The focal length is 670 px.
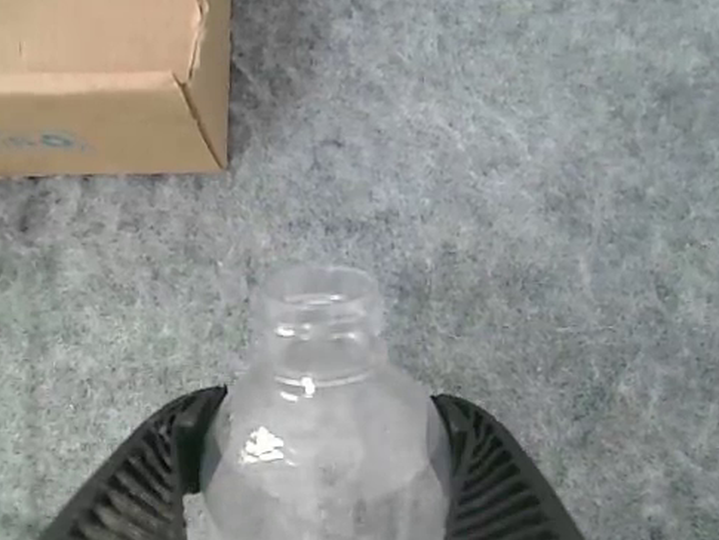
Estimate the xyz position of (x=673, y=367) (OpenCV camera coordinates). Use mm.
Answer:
(85, 26, 184)

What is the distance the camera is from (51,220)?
0.638 feet

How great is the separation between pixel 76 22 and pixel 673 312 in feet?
0.634

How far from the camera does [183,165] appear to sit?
0.611 ft

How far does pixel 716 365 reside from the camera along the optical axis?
18.4 centimetres

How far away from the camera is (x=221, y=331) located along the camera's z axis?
18.8 cm

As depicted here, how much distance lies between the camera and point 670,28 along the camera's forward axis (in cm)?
20.4

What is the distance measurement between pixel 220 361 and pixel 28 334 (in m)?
0.056

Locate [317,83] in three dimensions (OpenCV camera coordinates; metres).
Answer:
(-0.012, -0.055, 0.201)

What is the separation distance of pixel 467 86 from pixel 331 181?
0.049 m

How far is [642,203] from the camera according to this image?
7.61 inches

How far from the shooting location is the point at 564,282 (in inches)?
7.45

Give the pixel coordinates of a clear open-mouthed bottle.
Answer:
(320,450)

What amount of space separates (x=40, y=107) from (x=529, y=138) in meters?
0.129

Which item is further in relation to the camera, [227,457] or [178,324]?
[178,324]

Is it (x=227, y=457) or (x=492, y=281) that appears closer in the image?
(x=227, y=457)

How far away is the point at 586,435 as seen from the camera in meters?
0.181

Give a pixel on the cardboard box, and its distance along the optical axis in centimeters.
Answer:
(46, 80), 14.1 centimeters
